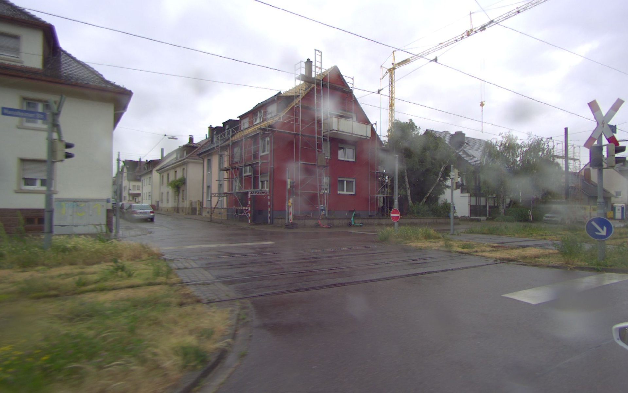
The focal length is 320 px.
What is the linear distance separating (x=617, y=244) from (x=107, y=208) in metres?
20.5

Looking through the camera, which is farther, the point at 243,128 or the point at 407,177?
the point at 407,177

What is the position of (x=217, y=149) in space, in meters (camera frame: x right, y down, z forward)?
(-9.98, -4.75, 32.34)

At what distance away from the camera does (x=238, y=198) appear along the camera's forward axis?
89.2ft

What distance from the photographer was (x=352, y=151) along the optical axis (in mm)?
27864

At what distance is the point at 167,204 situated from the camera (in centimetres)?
4881

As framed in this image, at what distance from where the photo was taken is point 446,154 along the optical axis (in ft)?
96.7

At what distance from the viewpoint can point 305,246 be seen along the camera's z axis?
11.1m

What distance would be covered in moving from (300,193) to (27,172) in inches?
609

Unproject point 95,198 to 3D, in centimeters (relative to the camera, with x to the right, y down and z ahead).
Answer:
(-1070, -3, 1559)

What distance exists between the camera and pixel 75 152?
1563cm

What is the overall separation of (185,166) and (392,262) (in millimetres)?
33983

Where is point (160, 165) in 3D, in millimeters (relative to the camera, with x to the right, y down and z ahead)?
(-25269, -5161, 52015)

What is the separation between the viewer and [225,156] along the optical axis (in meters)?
30.5

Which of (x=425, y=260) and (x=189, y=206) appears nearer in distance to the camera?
(x=425, y=260)

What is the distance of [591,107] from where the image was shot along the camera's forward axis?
28.0ft

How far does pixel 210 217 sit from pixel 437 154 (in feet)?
69.8

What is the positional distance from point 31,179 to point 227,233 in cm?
977

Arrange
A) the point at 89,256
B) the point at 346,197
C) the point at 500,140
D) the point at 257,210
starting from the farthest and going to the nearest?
the point at 500,140, the point at 346,197, the point at 257,210, the point at 89,256

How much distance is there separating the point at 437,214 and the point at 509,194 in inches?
753

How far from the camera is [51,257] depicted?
794cm

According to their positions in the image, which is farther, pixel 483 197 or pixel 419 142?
pixel 483 197

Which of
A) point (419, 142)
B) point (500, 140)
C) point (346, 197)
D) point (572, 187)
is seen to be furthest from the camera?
point (500, 140)
